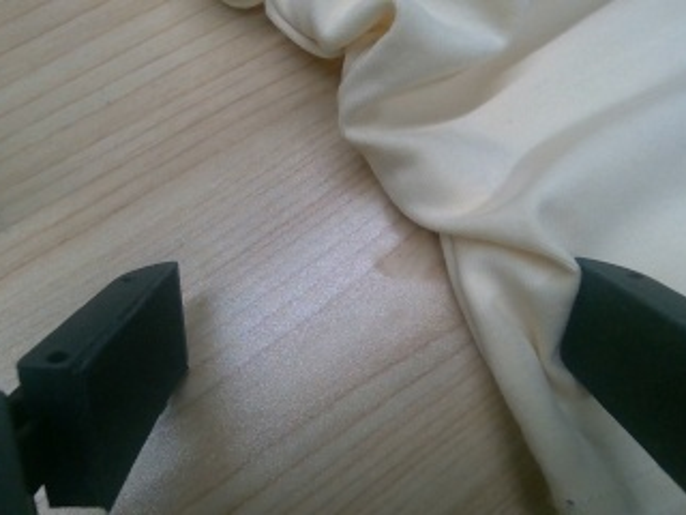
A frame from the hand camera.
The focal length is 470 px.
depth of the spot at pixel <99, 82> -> 12.6 cm
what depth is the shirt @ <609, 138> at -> 10.0 cm
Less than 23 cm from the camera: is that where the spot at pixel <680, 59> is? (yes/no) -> yes
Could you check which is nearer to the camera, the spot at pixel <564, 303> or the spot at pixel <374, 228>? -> the spot at pixel <564, 303>
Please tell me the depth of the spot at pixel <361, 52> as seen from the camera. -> 10.4 cm
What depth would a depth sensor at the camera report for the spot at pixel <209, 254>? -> 11.0 cm
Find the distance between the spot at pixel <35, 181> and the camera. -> 11.5 cm
